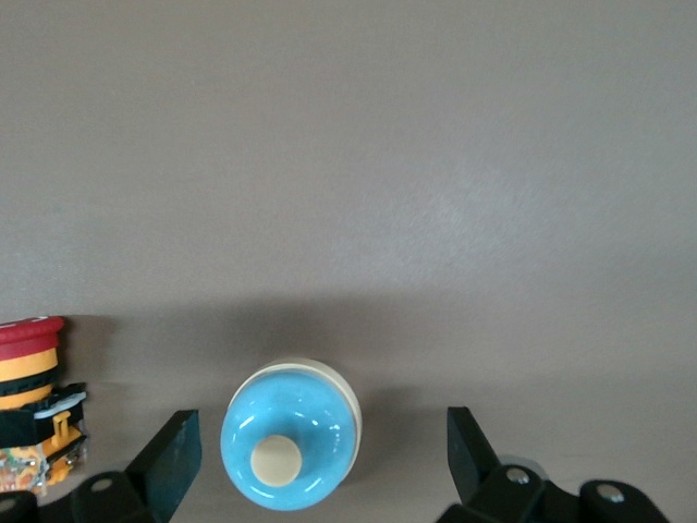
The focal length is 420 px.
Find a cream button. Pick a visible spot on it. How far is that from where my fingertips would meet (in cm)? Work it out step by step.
Where the fingertips would meet: pixel (323, 416), depth ≈ 16.4 cm
Cream button: pixel (292, 449), depth ≈ 16.4 cm
Forward = object depth − fingertip depth = 16.4 − 16.4 = 0.0 cm
Right of the fingertips ≈ -1.2 cm
Down from the fingertips ≈ 1.3 cm
Straight-line distance = √(forward² + right² + down²) = √(0.0² + (-1.2)² + 1.3²) = 1.8 cm
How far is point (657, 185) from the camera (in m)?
0.197
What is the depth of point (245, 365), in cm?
20.7
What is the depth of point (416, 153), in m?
0.204
